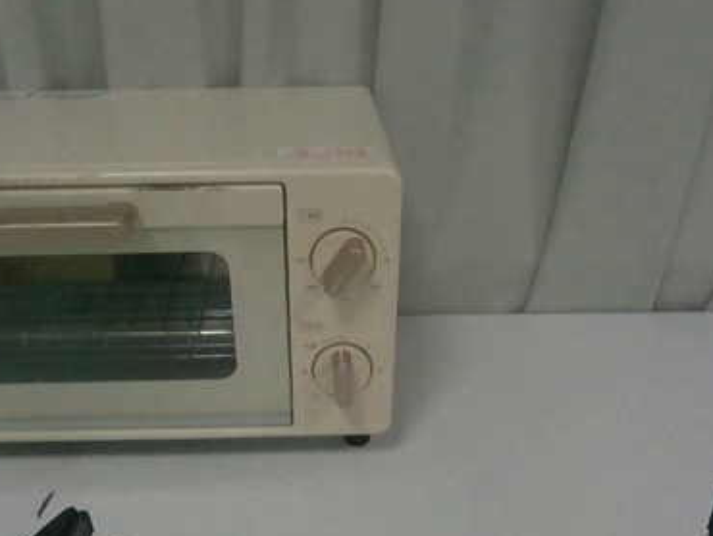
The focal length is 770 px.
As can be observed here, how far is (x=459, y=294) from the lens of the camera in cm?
62.4

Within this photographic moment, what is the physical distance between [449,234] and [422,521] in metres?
0.228

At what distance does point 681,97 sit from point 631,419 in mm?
227

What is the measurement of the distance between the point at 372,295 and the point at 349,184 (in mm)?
66

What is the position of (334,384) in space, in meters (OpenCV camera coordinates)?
(-0.013, 0.069, 0.448)

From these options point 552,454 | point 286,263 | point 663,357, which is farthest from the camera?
point 663,357

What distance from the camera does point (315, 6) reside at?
51.2 cm

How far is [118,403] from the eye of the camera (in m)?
0.453

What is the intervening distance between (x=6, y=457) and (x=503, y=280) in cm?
39.1

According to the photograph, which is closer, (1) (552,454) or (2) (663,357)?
(1) (552,454)

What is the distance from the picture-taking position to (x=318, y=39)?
0.524 metres

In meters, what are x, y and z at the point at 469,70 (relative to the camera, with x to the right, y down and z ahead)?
(0.075, -0.131, 0.533)

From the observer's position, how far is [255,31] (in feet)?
1.678

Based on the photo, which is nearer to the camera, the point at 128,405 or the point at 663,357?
the point at 128,405

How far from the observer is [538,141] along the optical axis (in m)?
0.568

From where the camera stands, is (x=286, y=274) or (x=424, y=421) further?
(x=424, y=421)

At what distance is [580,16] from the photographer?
0.532 meters

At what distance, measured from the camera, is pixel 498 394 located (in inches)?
22.67

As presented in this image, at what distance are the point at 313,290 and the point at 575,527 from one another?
0.209 m

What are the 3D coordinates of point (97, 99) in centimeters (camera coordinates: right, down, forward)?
(-17.2, -11.2, 51.1)

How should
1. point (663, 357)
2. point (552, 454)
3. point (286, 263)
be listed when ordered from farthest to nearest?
point (663, 357)
point (552, 454)
point (286, 263)

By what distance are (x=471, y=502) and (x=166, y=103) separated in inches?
12.54

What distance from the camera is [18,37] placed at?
506mm
